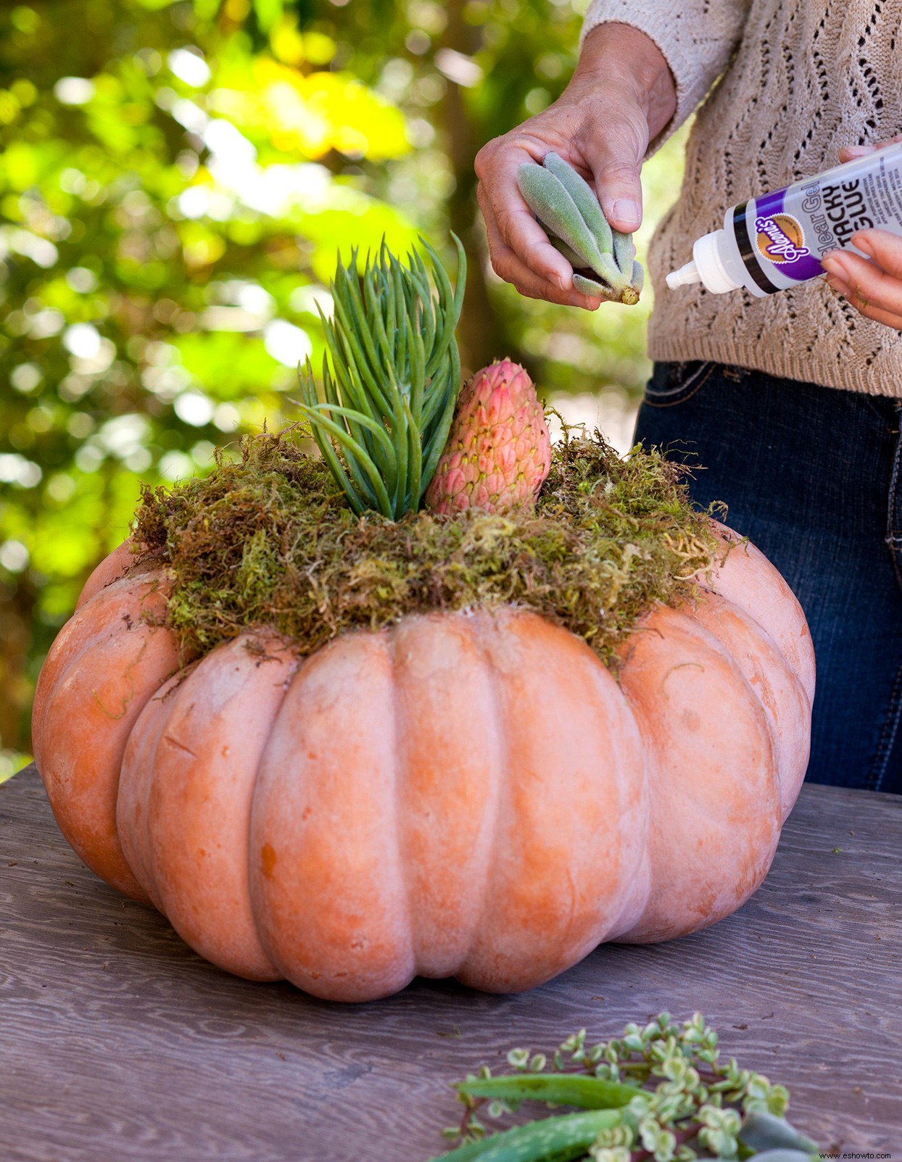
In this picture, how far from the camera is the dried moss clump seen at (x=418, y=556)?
788 millimetres
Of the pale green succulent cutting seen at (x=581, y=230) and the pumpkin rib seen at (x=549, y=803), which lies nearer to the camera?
the pumpkin rib
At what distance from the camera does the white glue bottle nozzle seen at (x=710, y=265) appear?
930 millimetres
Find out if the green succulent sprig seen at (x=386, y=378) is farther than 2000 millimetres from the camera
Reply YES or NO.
NO
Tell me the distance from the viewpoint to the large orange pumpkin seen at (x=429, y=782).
747 millimetres
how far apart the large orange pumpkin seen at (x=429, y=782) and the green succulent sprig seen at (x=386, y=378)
216 millimetres
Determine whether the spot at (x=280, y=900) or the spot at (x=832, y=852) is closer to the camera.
the spot at (x=280, y=900)
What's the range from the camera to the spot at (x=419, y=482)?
838 millimetres
